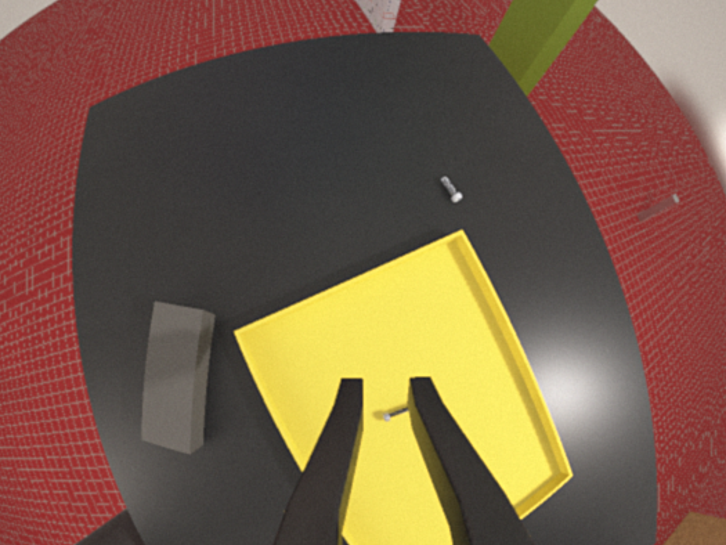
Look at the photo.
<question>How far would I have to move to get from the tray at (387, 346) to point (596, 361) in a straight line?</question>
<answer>Approximately 8.6 inches</answer>
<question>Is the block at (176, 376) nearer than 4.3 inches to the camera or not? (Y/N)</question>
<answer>N</answer>
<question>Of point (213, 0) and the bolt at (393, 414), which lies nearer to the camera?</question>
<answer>The bolt at (393, 414)</answer>
